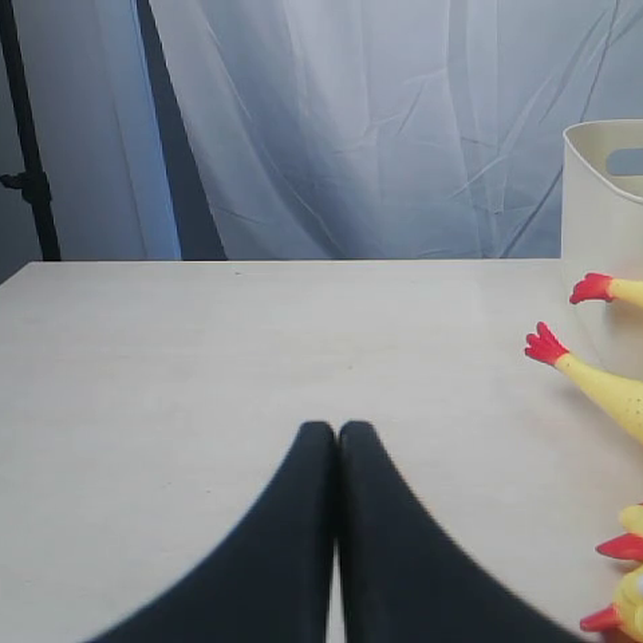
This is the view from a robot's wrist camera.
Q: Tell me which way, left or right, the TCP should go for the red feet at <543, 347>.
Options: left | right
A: right
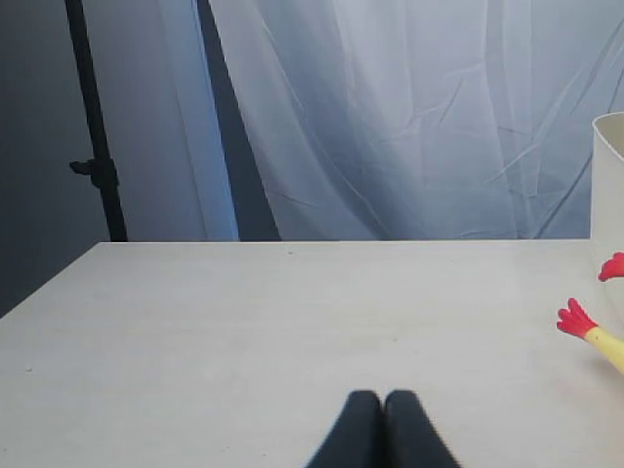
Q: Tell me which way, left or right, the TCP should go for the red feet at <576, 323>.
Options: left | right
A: right
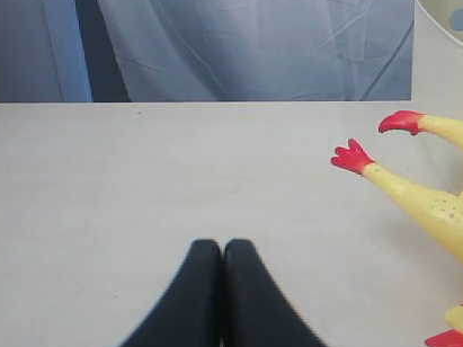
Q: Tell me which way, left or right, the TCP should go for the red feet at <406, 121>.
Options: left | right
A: right
